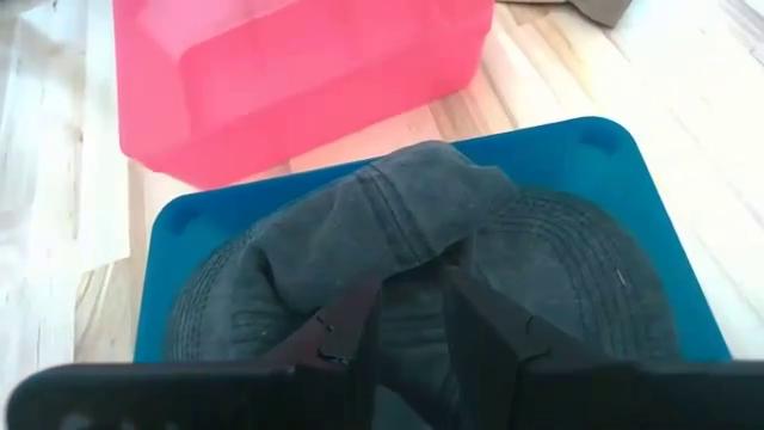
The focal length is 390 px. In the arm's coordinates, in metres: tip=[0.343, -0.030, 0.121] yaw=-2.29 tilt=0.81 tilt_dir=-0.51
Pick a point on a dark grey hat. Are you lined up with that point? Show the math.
Dark grey hat: pixel (407, 239)
Going straight down, the gripper lands at: (429, 311)
Offset right in the image ~ -0.005 m
Offset up in the image ~ 0.021 m
Image right, in the arm's axes = (cos(yaw), sin(yaw)) = (cos(-2.29), sin(-2.29)) = (-0.659, -0.752)
Image up, in the arm's axes = (-sin(yaw), cos(yaw)) = (0.752, -0.659)
Move = offset right * image right + offset up * image up = -0.005 * (-0.659, -0.752) + 0.021 * (0.752, -0.659) = (0.019, -0.010) m
New position = tip + move = (0.343, -0.030) + (0.019, -0.010) = (0.362, -0.040) m
Length of the move = sqrt(0.019**2 + (-0.010)**2) = 0.021 m
Lined up (within 0.02 m)? 0.021 >= 0.02, so no
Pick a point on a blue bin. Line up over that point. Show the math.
Blue bin: pixel (560, 149)
Going straight down, the gripper lands at: (429, 311)
Offset right in the image ~ 0.070 m
Offset up in the image ~ 0.088 m
Image right, in the arm's axes = (cos(yaw), sin(yaw)) = (cos(-2.29), sin(-2.29)) = (-0.659, -0.752)
Image up, in the arm's axes = (-sin(yaw), cos(yaw)) = (0.752, -0.659)
Move = offset right * image right + offset up * image up = 0.070 * (-0.659, -0.752) + 0.088 * (0.752, -0.659) = (0.020, -0.111) m
New position = tip + move = (0.343, -0.030) + (0.020, -0.111) = (0.363, -0.141) m
Length of the move = sqrt(0.020**2 + (-0.111)**2) = 0.113 m
Lined up before moving (within 0.02 m)? 0.113 >= 0.02, so no
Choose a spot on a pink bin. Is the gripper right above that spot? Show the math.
Pink bin: pixel (287, 66)
Going straight down, the gripper lands at: (429, 311)
Offset right in the image ~ -0.120 m
Offset up in the image ~ 0.231 m
Image right, in the arm's axes = (cos(yaw), sin(yaw)) = (cos(-2.29), sin(-2.29)) = (-0.659, -0.752)
Image up, in the arm's axes = (-sin(yaw), cos(yaw)) = (0.752, -0.659)
Move = offset right * image right + offset up * image up = -0.120 * (-0.659, -0.752) + 0.231 * (0.752, -0.659) = (0.253, -0.062) m
New position = tip + move = (0.343, -0.030) + (0.253, -0.062) = (0.596, -0.092) m
Length of the move = sqrt(0.253**2 + (-0.062)**2) = 0.260 m
Lined up (within 0.02 m)? 0.260 >= 0.02, so no
